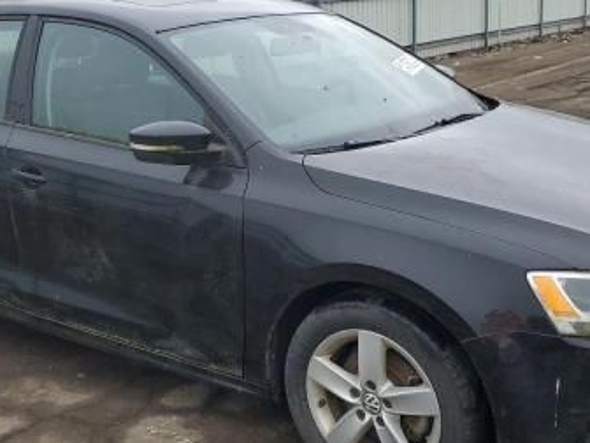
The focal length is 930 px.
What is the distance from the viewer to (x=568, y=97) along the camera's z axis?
41.0 feet

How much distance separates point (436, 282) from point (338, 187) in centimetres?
49

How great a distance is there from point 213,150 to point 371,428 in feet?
3.56

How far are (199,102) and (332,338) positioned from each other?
1.00m

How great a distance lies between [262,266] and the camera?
3.12m

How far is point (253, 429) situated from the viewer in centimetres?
355

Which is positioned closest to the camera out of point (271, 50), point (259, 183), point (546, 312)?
point (546, 312)

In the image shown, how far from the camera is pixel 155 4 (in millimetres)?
3930

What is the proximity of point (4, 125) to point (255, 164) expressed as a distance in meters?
1.32

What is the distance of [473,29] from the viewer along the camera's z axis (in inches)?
795

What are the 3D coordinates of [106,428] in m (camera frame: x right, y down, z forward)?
(-0.73, 0.80, 3.59)

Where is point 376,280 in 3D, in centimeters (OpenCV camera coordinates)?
(25, 18, 285)

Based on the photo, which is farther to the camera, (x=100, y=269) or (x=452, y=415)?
(x=100, y=269)

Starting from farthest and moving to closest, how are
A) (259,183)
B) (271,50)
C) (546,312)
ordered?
(271,50), (259,183), (546,312)

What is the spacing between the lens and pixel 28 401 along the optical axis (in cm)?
385

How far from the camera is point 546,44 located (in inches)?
857

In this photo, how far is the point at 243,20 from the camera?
12.9ft

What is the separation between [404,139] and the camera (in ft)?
11.4

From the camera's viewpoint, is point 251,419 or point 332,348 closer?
point 332,348

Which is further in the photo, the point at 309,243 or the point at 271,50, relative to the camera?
the point at 271,50

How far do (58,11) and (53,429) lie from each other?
170 centimetres

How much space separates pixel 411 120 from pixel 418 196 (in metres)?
0.86

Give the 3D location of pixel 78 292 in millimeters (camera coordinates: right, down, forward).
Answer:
(-865, 284, 3712)
